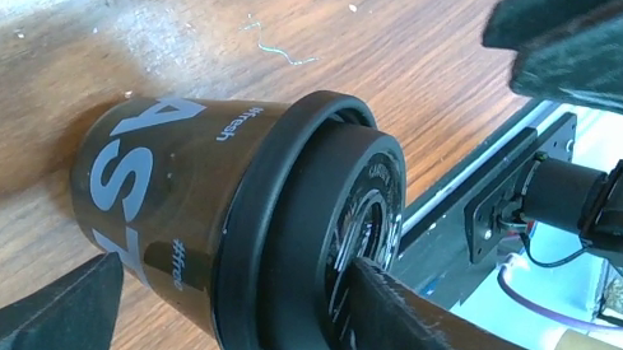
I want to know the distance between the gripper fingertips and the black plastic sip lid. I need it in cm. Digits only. 3.9
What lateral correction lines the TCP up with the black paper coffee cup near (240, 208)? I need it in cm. right: 0.3
